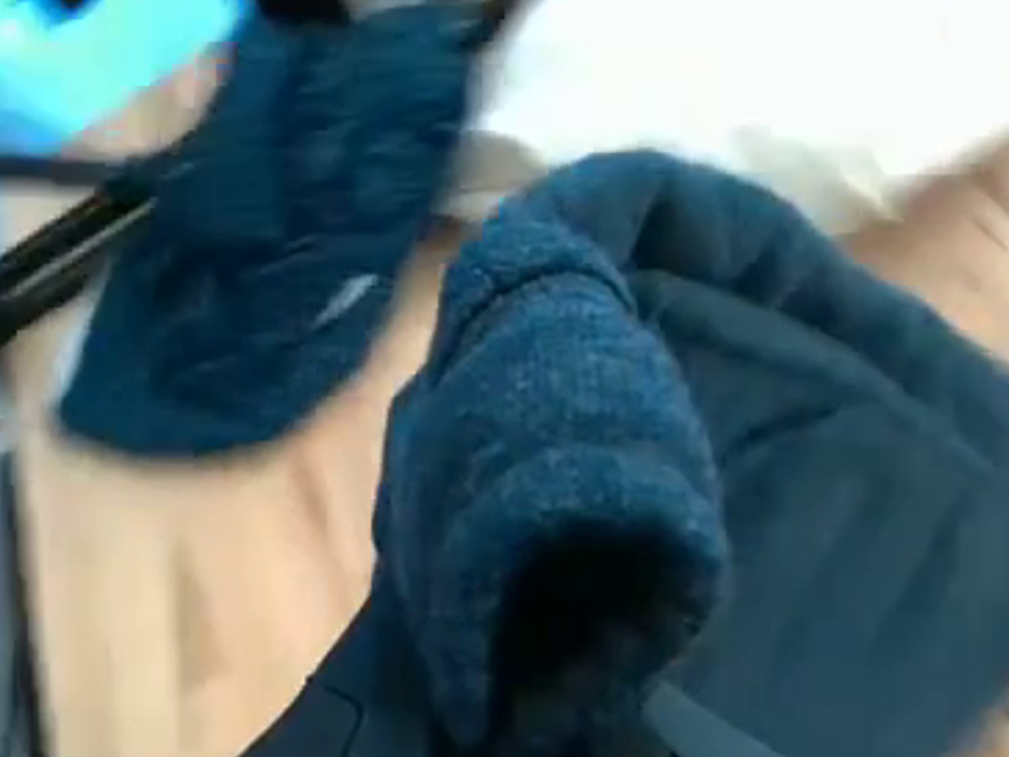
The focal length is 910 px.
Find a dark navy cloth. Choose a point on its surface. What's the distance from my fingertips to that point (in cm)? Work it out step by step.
Where the fingertips would meet: at (468, 610), depth ~ 10.9 cm
Dark navy cloth: at (250, 284), depth ~ 58.0 cm
Ahead = object depth - fingertip depth = 58.0 - 10.9 = 47.1 cm
Right of the fingertips ~ -9.4 cm
Down from the fingertips ~ -12.9 cm
Distance = sqrt(ahead**2 + right**2 + down**2) = sqrt(47.1**2 + (-9.4)**2 + (-12.9)**2) = 49.7 cm
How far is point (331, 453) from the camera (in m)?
0.568
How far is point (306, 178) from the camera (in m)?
0.555
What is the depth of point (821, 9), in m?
0.470
